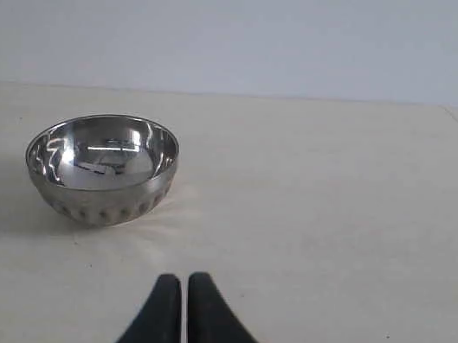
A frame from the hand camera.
Q: In a straight line, how far is the ribbed steel bowl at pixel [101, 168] from the fingertips? Roughly is fine.
A: 33 centimeters.
